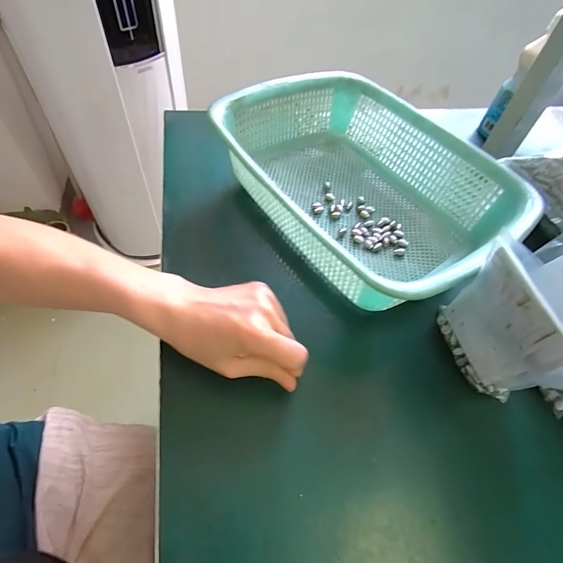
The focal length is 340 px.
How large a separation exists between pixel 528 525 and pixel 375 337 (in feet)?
0.567

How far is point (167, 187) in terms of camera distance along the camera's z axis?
0.384 m

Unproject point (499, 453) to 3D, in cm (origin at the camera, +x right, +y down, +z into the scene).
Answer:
(17.0, 13.4, 26.2)

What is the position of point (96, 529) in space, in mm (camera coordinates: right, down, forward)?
(-178, 240, 326)

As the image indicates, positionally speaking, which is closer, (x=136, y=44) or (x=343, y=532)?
(x=343, y=532)

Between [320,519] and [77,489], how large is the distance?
239 mm

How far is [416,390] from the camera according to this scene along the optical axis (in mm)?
316

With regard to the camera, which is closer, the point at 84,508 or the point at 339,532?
the point at 339,532

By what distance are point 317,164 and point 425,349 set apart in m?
0.257

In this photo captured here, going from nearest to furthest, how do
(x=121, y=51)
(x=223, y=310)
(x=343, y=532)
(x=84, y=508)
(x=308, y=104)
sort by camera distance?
(x=223, y=310) → (x=343, y=532) → (x=84, y=508) → (x=308, y=104) → (x=121, y=51)

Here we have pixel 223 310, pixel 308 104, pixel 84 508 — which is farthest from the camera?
pixel 308 104

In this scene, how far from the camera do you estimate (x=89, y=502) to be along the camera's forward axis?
1.086 ft

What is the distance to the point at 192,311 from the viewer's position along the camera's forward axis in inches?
9.30

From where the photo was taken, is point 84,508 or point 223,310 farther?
point 84,508

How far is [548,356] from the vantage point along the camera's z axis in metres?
0.198

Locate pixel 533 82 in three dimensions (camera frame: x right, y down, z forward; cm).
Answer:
(28.9, -22.8, 38.6)

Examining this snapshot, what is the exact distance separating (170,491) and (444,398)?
0.269 meters

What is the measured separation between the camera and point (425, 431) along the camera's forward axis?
11.83 inches

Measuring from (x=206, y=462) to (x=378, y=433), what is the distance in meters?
0.172

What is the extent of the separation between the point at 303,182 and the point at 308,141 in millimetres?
75

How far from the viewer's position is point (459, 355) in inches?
11.23

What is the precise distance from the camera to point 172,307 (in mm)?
238

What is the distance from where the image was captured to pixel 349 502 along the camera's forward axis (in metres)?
0.302
